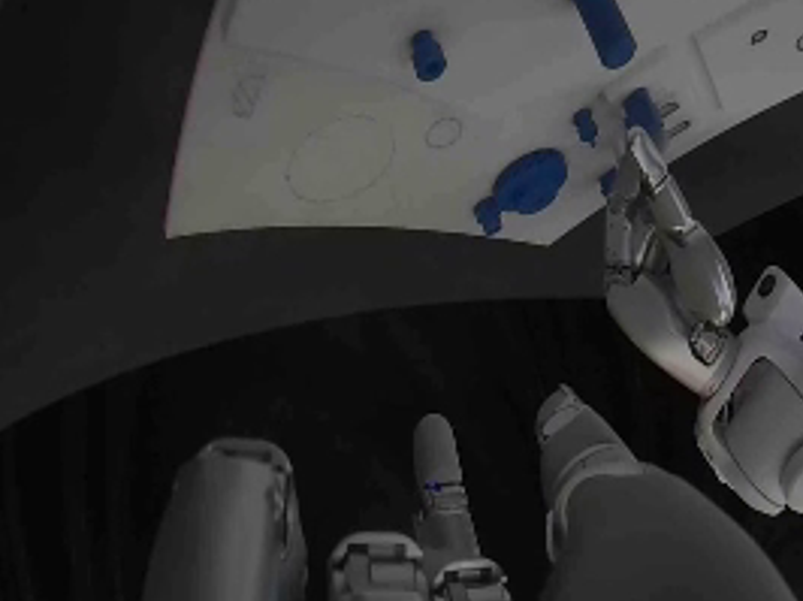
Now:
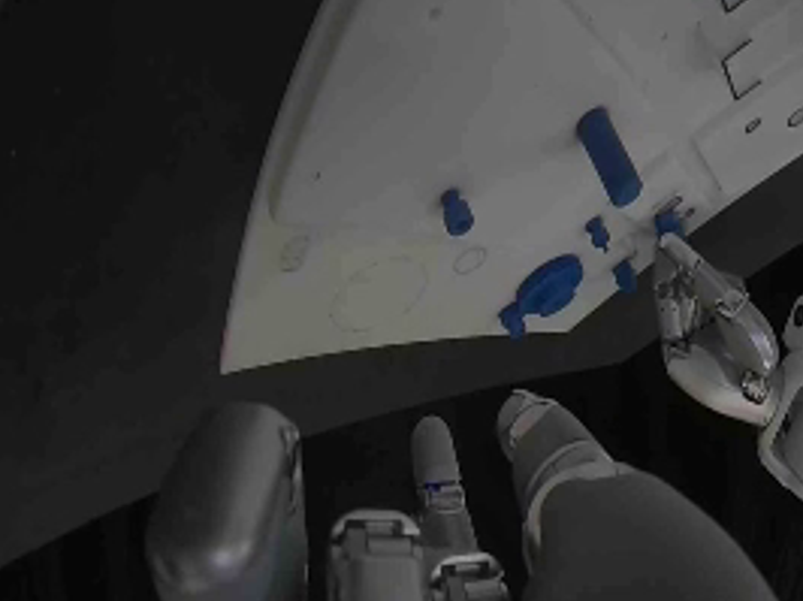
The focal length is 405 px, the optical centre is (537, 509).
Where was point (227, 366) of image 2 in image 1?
[173, 229]
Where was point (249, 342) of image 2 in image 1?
[196, 200]
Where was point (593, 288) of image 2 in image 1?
[577, 196]
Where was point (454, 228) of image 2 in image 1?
[424, 71]
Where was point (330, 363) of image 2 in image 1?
[287, 241]
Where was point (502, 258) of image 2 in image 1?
[479, 137]
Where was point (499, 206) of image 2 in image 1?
[476, 58]
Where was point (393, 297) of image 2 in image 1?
[357, 165]
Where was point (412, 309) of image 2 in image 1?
[377, 184]
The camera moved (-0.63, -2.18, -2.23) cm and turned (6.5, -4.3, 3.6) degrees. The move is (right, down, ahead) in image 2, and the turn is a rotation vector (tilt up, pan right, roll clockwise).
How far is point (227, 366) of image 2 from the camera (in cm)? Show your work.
In image 1: (173, 229)
Lens distortion: too large to triangulate
Depth ≈ 18.8 cm
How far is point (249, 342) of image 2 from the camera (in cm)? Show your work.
In image 1: (196, 200)
Lens distortion: too large to triangulate
Depth ≈ 18.4 cm
